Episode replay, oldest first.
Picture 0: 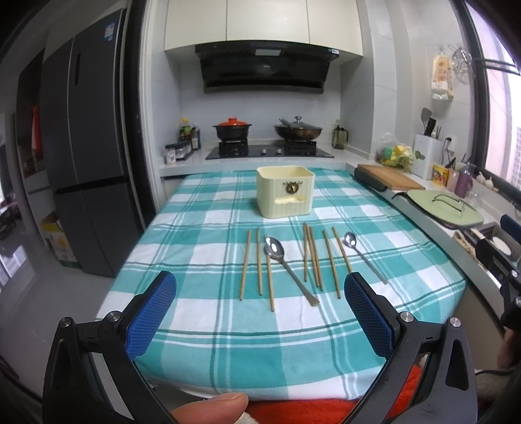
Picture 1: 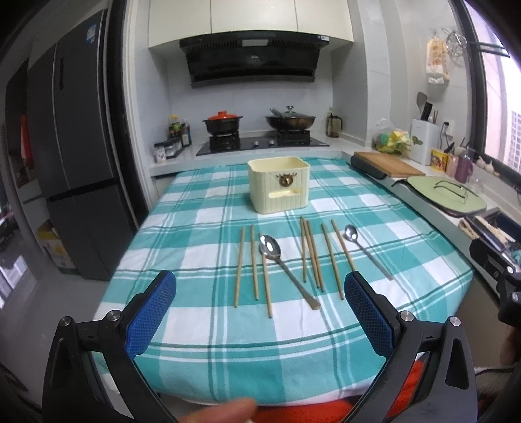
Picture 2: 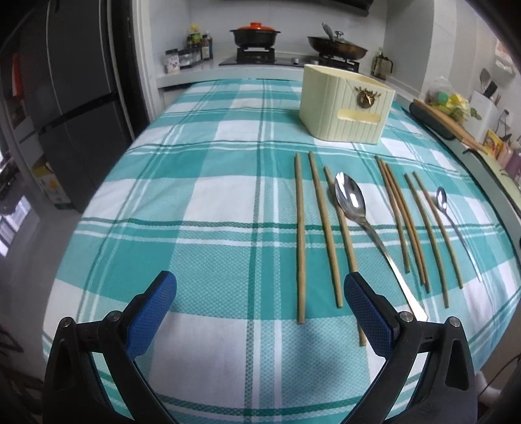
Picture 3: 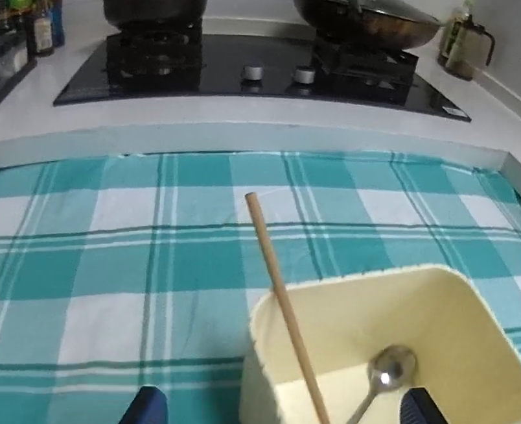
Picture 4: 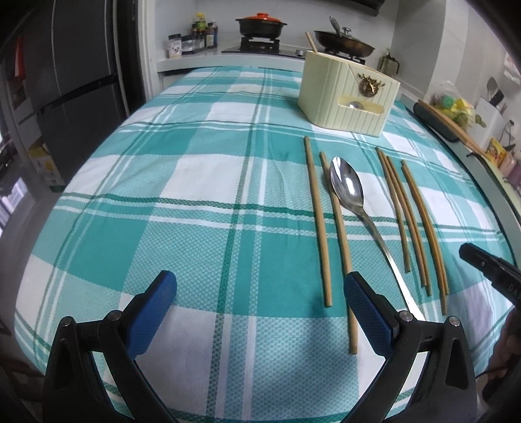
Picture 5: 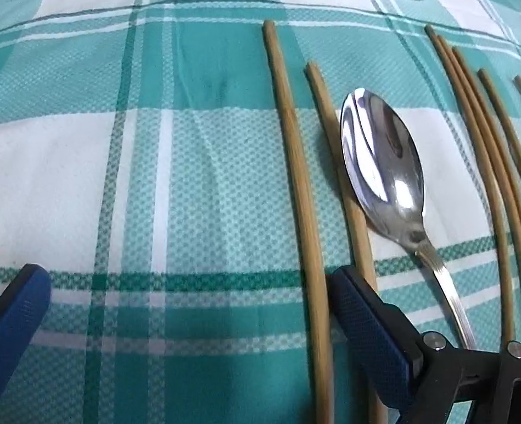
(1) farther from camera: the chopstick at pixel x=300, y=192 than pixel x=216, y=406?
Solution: yes
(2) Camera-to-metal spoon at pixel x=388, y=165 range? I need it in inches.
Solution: about 4.8 inches
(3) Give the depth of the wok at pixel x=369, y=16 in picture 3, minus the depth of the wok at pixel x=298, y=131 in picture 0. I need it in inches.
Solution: -17.9 inches
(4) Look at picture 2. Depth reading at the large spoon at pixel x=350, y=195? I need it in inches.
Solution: about 8.4 inches
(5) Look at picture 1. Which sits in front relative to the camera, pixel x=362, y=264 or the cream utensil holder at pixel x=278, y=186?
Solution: pixel x=362, y=264
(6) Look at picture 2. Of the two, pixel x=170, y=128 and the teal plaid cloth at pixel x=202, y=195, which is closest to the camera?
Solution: the teal plaid cloth at pixel x=202, y=195
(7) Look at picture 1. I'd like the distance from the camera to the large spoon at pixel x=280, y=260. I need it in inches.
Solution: about 15.5 inches
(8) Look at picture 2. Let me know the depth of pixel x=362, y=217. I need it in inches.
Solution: about 8.2 inches
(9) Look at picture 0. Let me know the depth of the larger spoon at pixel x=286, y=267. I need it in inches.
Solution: about 15.9 inches
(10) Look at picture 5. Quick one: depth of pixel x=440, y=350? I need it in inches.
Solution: about 2.9 inches
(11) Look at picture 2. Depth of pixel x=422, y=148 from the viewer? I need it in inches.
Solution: about 14.4 inches
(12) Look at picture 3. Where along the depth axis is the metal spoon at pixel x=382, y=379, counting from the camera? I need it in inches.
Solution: about 11.7 inches
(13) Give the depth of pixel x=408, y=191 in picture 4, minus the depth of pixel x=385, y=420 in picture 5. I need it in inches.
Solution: 5.0 inches
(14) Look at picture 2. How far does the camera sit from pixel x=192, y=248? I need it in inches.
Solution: about 7.3 inches
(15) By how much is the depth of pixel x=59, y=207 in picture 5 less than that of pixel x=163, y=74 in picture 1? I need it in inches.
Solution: 35.7 inches
